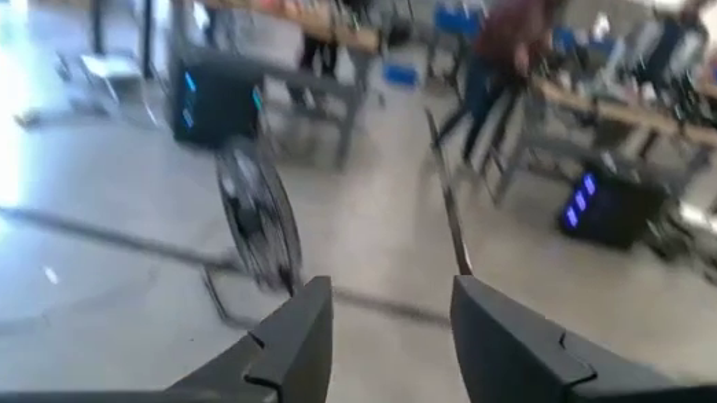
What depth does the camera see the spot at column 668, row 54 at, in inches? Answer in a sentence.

The estimated depth of the spot at column 668, row 54 from the camera is 120.1 inches.

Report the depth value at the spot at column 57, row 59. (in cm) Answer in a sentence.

From the lens, the spot at column 57, row 59 is about 338.2 centimetres away.

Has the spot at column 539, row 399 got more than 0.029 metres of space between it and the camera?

yes

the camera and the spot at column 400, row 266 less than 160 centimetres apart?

no

